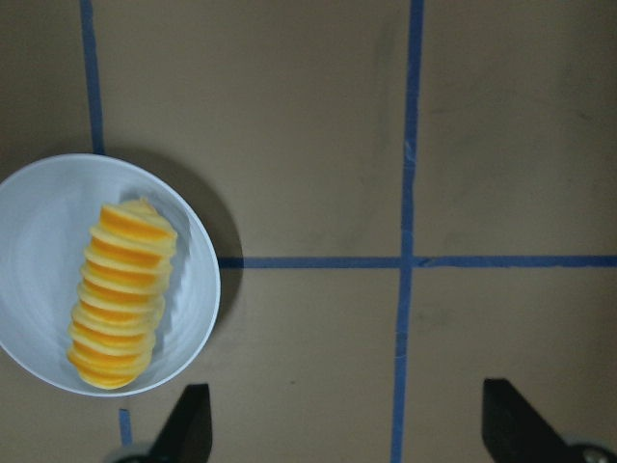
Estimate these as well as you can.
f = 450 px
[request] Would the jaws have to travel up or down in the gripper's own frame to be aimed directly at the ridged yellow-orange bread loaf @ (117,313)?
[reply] down
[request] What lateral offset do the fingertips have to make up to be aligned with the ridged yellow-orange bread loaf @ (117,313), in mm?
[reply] 157 millimetres to the left
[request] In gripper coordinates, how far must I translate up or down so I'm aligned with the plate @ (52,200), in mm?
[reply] 60 millimetres up
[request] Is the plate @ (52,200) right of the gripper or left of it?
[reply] left
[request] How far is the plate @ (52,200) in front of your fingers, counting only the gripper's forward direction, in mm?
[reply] about 207 millimetres
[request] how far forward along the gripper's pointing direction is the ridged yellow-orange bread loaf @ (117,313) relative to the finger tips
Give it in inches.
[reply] about 6.8 inches
